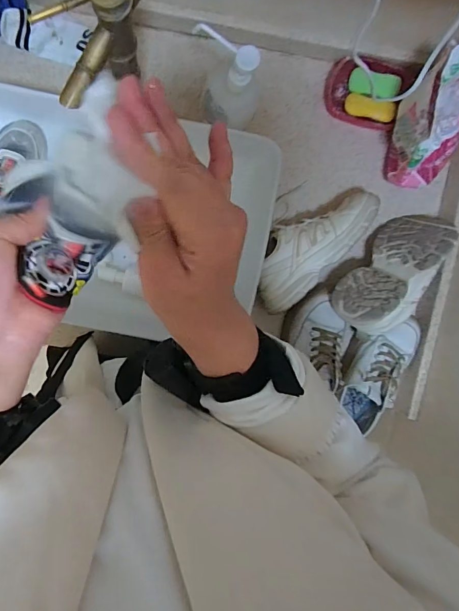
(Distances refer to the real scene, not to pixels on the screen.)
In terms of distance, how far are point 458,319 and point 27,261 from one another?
2.166 ft

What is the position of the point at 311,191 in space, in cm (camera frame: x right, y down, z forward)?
(13.1, -20.4, 69.9)

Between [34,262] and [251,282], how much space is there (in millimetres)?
383

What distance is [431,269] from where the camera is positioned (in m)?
0.653

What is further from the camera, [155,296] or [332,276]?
[332,276]

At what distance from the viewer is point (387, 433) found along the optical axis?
78.5 cm

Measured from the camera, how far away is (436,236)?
26.21 inches

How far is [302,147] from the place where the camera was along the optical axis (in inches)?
26.99

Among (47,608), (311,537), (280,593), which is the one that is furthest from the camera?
(311,537)

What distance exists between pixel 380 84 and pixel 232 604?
734mm

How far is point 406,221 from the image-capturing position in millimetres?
705

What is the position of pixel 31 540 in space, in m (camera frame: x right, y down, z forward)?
(-0.102, 0.118, 0.185)

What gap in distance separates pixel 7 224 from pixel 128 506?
188mm

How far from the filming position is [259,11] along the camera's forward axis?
58.4 centimetres

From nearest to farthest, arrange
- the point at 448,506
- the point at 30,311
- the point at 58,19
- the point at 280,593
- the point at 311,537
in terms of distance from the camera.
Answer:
the point at 280,593
the point at 311,537
the point at 30,311
the point at 58,19
the point at 448,506

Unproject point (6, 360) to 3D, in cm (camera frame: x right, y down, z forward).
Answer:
(-14.8, 3.5, 23.0)

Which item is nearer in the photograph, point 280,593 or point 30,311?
point 280,593

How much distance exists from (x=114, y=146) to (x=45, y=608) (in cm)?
20.6

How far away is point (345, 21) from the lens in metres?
0.599

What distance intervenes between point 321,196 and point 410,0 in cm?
29.5

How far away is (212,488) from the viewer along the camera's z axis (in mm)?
235

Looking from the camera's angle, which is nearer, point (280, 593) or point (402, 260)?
point (280, 593)

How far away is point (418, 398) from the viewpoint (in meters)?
0.737
